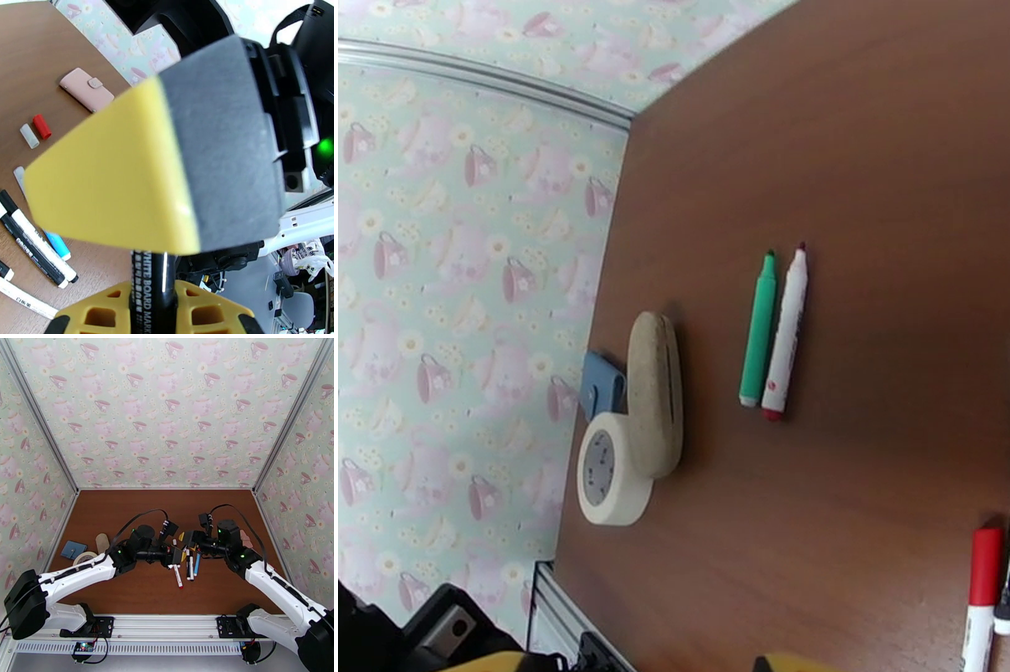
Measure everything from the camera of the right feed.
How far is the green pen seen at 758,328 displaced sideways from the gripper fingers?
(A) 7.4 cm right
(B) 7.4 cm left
A
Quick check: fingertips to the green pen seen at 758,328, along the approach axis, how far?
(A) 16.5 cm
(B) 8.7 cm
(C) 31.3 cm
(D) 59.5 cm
C
